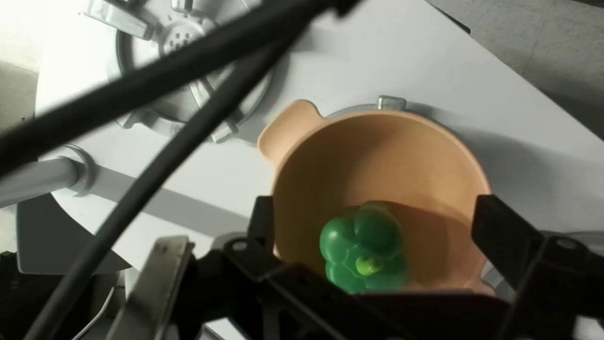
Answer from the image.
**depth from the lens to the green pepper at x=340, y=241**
I'd say 7.6 inches.

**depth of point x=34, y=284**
I'd say 44.2 inches.

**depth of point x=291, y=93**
I'd say 10.6 inches.

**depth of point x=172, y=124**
I'd say 11.0 inches.

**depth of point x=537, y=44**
I'd say 40.3 inches.

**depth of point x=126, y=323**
I'd say 3.2 inches.

